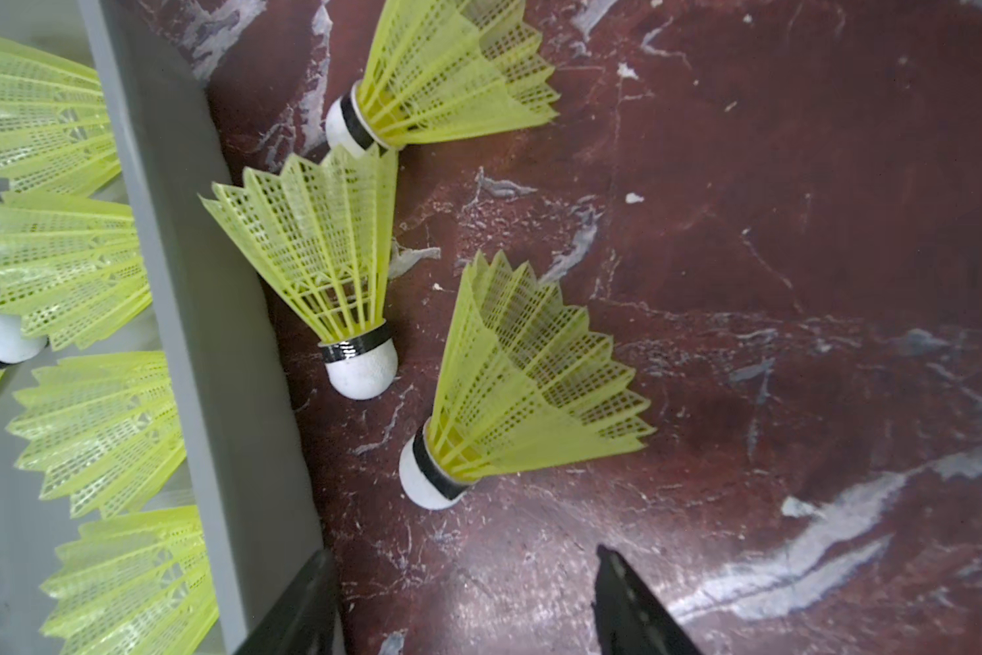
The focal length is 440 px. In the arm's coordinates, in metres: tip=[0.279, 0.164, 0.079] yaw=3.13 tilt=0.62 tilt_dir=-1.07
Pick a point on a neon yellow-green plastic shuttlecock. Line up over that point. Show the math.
Neon yellow-green plastic shuttlecock: pixel (27, 99)
Going straight down, the gripper lands at: (527, 487)
Offset right in the picture ~ -0.188 m
Offset up in the picture ~ 0.136 m
Picture right, in the arm's axes = (cos(yaw), sin(yaw)) = (cos(3.13), sin(3.13)) = (-1.000, 0.012)
Picture up, in the arm's axes = (-sin(yaw), cos(yaw)) = (-0.012, -1.000)
Move = offset right * picture right + offset up * picture up = -0.188 * (-1.000, 0.012) + 0.136 * (-0.012, -1.000) = (0.186, -0.138) m
New position = tip + move = (0.279, 0.164) + (0.186, -0.138) = (0.465, 0.026) m
Length of the move = sqrt(0.186**2 + (-0.138)**2) = 0.232 m
Already lined up (within 0.02 m)? 0.232 >= 0.02, so no
